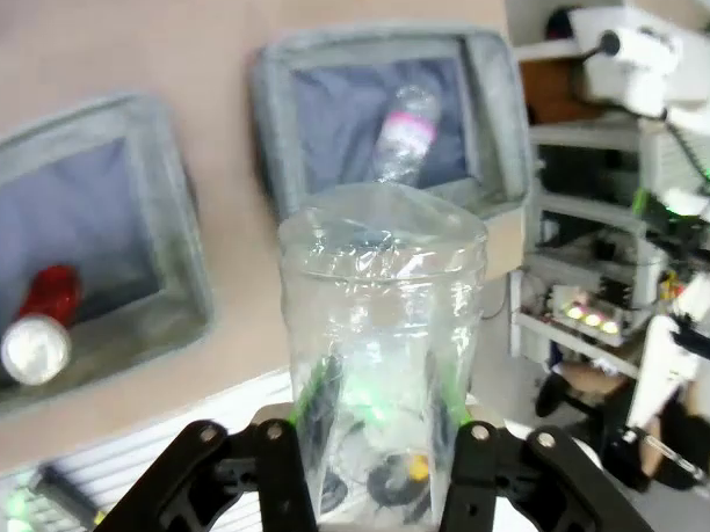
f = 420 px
**Question:** Give the 3D distance separating the surface at (217, 322) and the spot at (383, 306). Answer in a sentence.
**Answer:** The distance from the surface at (217, 322) to the spot at (383, 306) is 27.9 cm.

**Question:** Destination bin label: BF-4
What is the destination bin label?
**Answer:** The destination bin label is BF-4.

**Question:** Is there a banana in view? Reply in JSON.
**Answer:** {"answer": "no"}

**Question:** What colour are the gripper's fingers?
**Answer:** The gripper's fingers are black.

**Question:** What's the depth to the spot at (383, 306)? Answer in a sentence.
**Answer:** The camera sees the spot at (383, 306) at a depth of 10.0 cm.

**Question:** Report the depth value at the surface at (413, 288). Answer in a sentence.
**Answer:** The estimated depth of the surface at (413, 288) from the camera is 9.9 cm.

**Question:** Please report the distance between the lens and the surface at (578, 314). Answer in a sentence.
**Answer:** Along the camera's viewing axis, the surface at (578, 314) is 209.9 cm out.

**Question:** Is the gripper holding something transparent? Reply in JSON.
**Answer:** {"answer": "yes"}

